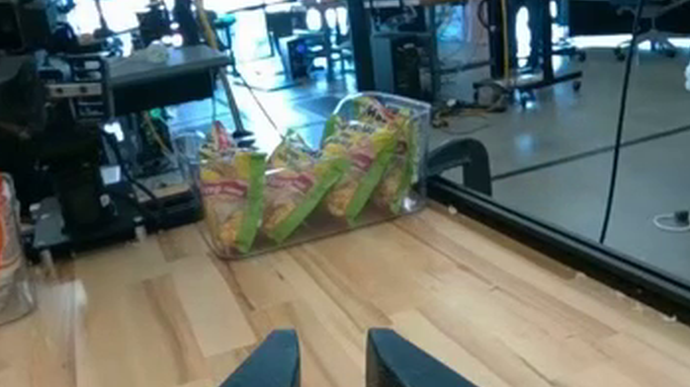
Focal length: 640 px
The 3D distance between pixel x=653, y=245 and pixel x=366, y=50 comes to 2.66 m.
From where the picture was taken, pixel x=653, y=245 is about 2.57 m away.
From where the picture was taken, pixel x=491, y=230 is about 0.63 m away.
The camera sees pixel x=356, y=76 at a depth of 4.74 m.
